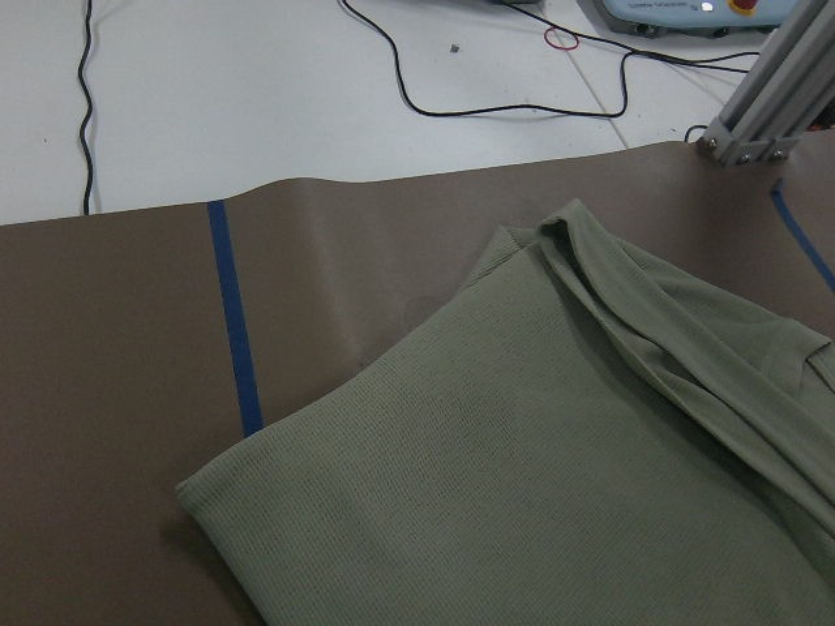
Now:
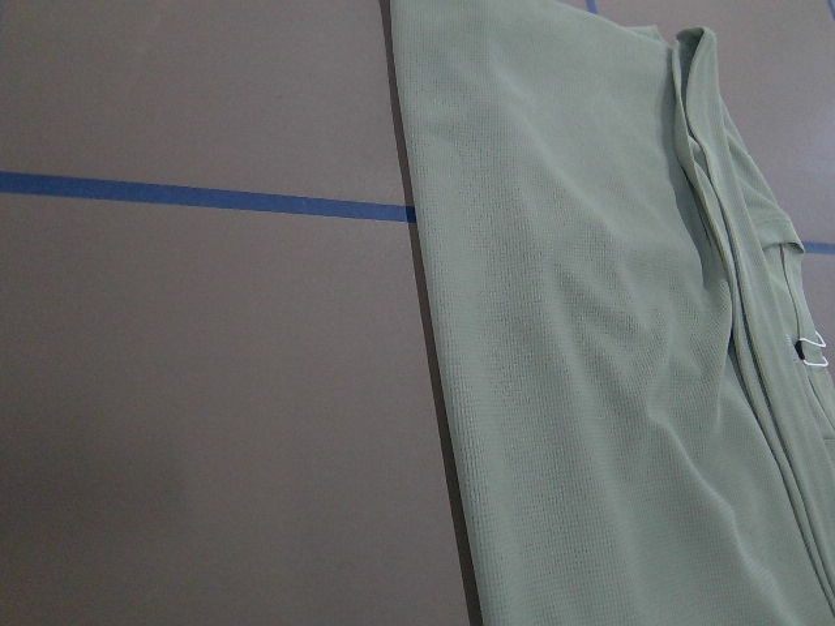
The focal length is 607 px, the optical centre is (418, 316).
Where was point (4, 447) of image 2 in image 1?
out of view
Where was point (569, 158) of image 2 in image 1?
out of view
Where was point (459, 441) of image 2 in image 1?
out of view
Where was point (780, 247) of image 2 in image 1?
out of view
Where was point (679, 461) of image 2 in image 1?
out of view
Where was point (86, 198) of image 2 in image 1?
out of view
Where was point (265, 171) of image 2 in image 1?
out of view
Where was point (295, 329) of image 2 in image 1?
out of view
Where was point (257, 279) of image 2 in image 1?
out of view
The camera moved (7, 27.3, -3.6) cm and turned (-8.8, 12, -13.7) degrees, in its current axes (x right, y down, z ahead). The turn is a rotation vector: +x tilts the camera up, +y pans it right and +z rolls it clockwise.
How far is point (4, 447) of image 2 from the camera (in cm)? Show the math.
In image 1: out of view, so can't triangulate
Depth by eye ≈ 22.6 cm
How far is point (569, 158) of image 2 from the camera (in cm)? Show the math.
In image 1: out of view, so can't triangulate
Depth by eye ≈ 40.6 cm
